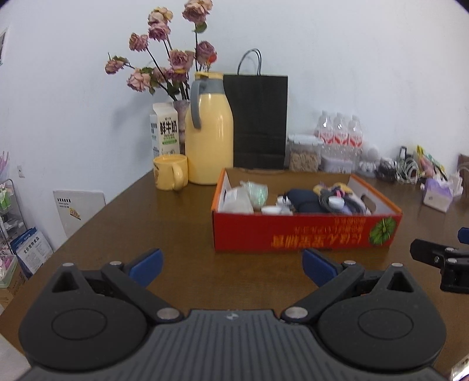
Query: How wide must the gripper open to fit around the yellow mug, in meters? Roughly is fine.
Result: 0.09
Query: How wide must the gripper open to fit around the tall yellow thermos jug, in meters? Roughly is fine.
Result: 0.13
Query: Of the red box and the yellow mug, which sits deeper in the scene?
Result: yellow mug
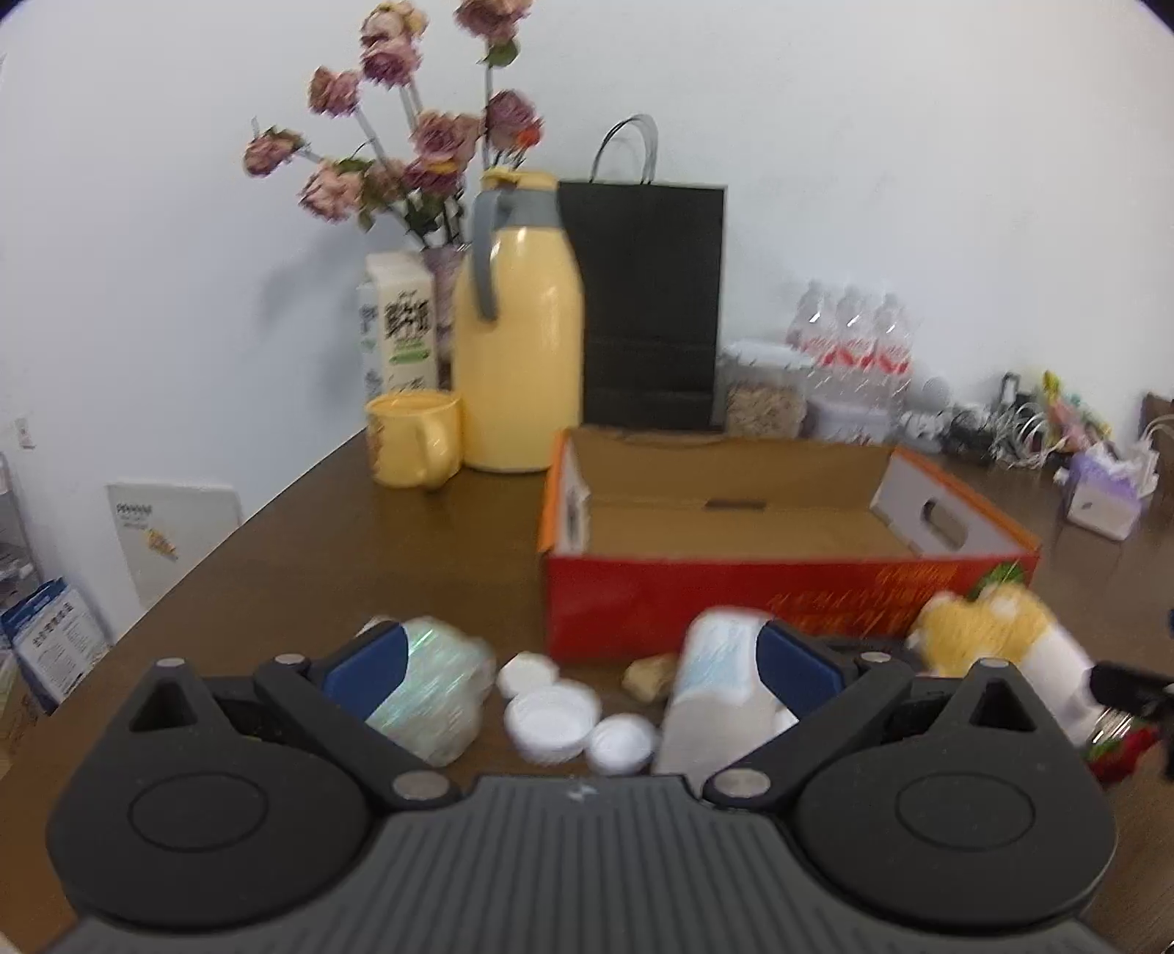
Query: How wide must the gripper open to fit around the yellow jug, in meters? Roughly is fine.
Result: 0.13
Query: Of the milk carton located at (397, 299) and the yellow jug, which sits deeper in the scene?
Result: milk carton
